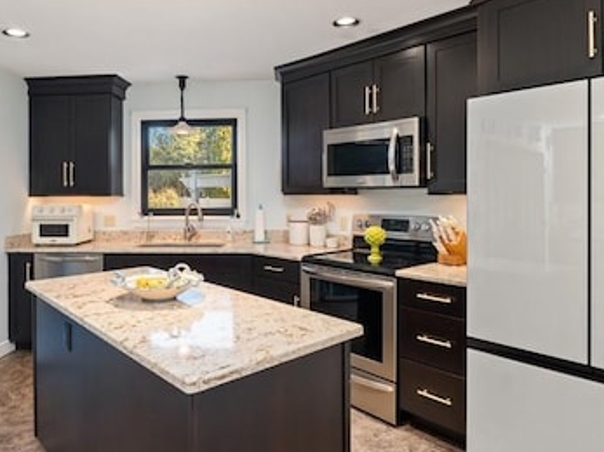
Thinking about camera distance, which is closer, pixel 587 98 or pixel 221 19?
pixel 587 98

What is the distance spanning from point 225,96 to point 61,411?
3219 mm

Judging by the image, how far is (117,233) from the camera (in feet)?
15.4

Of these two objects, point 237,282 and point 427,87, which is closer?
point 427,87

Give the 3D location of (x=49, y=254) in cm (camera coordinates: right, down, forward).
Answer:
(-217, 24, 408)

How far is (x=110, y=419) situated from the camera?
5.89 ft

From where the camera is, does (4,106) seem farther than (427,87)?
Yes

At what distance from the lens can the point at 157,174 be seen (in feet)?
15.6

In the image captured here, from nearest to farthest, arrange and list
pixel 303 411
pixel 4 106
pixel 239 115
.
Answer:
1. pixel 303 411
2. pixel 4 106
3. pixel 239 115

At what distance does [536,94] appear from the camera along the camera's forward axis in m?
2.19

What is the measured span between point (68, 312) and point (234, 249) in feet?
7.44

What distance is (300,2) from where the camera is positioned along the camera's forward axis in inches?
108

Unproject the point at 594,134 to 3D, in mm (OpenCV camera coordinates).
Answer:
(1093, -352, 2049)

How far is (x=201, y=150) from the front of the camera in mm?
4730

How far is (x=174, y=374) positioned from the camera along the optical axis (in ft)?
4.33

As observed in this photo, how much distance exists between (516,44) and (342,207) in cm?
216

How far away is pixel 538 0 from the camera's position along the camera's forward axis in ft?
7.47

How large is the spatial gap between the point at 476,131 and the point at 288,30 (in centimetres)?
147

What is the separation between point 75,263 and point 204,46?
2123 millimetres

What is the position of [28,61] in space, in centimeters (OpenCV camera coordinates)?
(-217, -130, 370)

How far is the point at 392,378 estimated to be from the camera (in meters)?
3.14

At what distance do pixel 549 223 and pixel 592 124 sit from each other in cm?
41

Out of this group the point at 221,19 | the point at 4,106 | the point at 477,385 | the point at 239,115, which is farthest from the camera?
the point at 239,115
